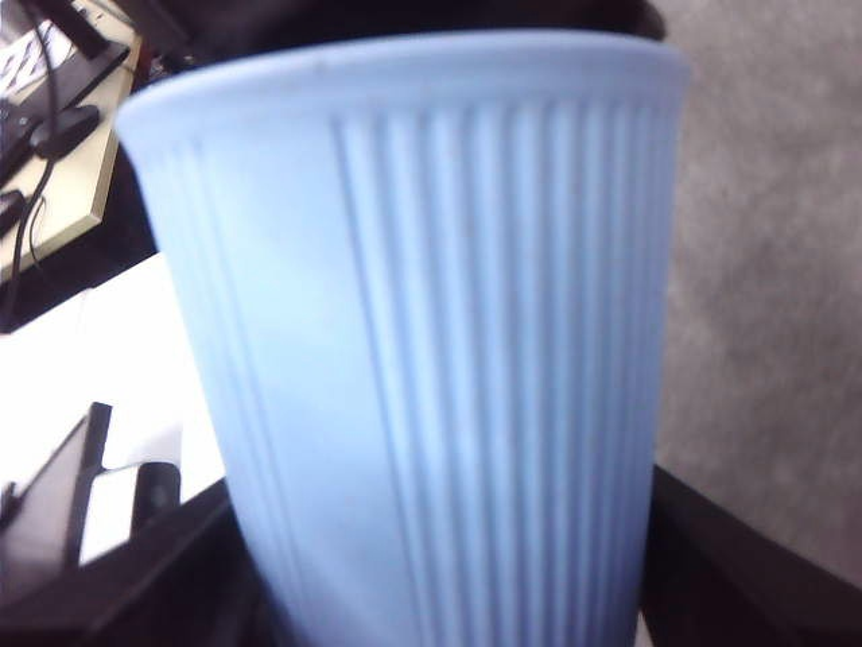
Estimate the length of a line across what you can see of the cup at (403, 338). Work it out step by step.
Real span ≈ 6.1 cm
Edge pixels: (190, 338), (661, 338)
Span in pixels = 661 - 190 = 471 px
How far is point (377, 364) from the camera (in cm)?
6.6
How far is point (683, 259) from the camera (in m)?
0.296
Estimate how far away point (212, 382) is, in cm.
7.9
